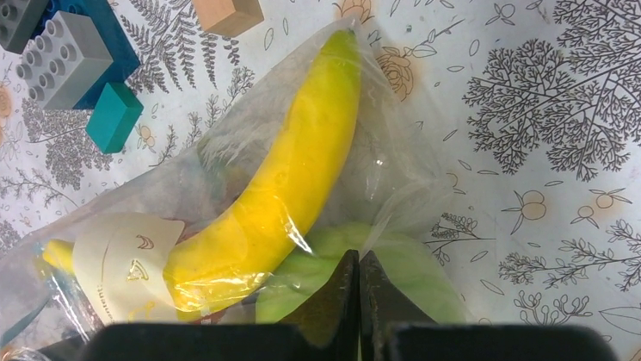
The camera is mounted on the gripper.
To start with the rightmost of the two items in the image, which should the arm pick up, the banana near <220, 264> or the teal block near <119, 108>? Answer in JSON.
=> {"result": "the banana"}
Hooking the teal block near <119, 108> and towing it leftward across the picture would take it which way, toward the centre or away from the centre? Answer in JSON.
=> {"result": "away from the centre"}
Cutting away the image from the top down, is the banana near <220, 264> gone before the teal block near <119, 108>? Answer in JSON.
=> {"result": "no"}
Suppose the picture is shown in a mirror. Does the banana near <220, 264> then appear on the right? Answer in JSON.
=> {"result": "yes"}
